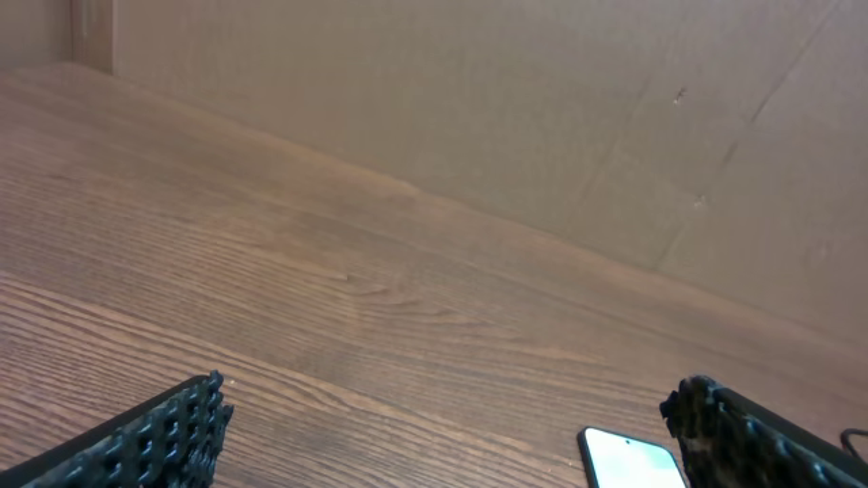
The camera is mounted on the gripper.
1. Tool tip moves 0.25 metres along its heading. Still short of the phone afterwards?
nope
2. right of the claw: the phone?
yep
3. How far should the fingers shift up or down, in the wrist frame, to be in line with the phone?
0.21 metres down
